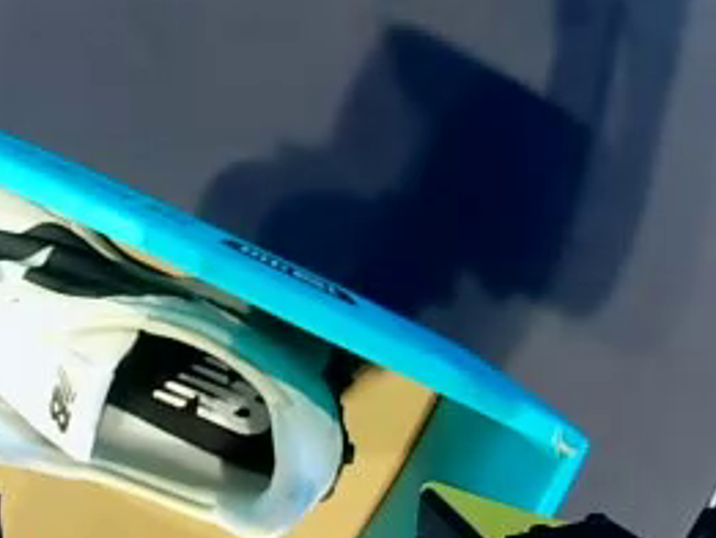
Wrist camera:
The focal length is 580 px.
- Along the camera's viewing axis, how much farther is pixel <223, 141> than the white shoe located at <80, 371>, in cm? Just the number.
= 10.8
- What's the camera's distance to pixel <270, 385>, in cm? Just the number.
= 20.1
- What's the z-distance of pixel <459, 122> from the camera, in cm? Just the number.
= 30.6
- From the camera, how far is pixel <264, 144>, in cm? Just the number.
= 29.4
